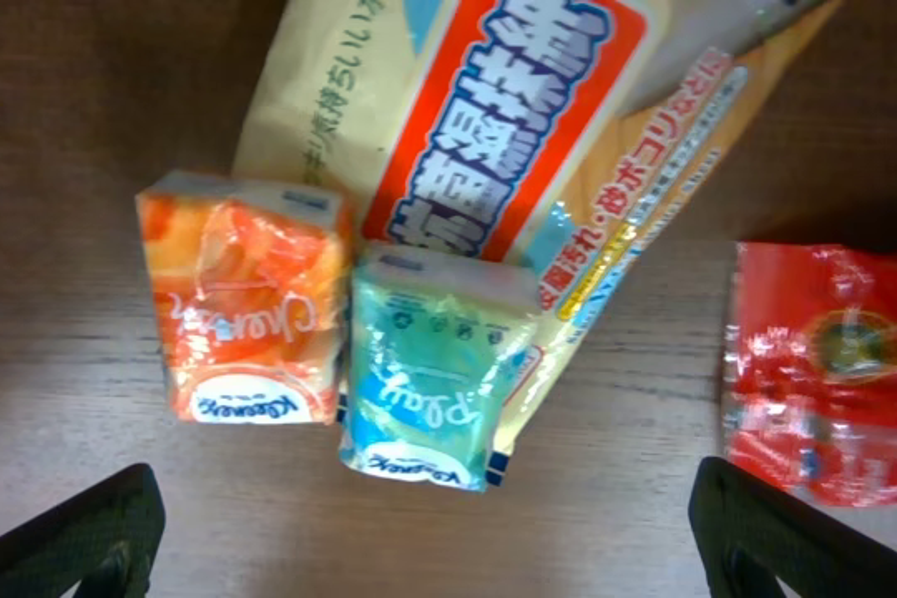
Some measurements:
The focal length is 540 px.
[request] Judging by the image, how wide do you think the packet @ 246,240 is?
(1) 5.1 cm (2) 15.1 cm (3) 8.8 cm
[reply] (1) 5.1 cm
